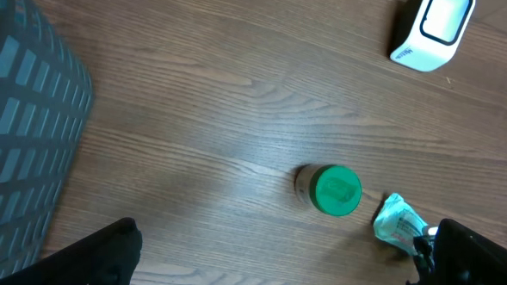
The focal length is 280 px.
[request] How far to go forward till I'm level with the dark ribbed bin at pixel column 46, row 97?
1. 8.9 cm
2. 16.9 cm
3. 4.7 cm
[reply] 2
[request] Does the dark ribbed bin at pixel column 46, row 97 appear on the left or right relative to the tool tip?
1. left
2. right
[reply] 1
